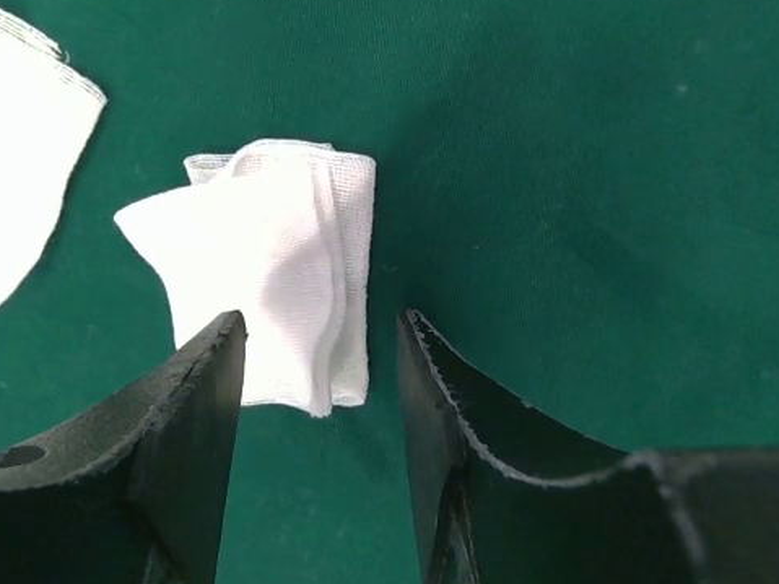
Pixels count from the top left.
approach-axis distance from the fingertips to the green cloth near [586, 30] - 0.036 metres.
required lateral move for the green cloth - Right.
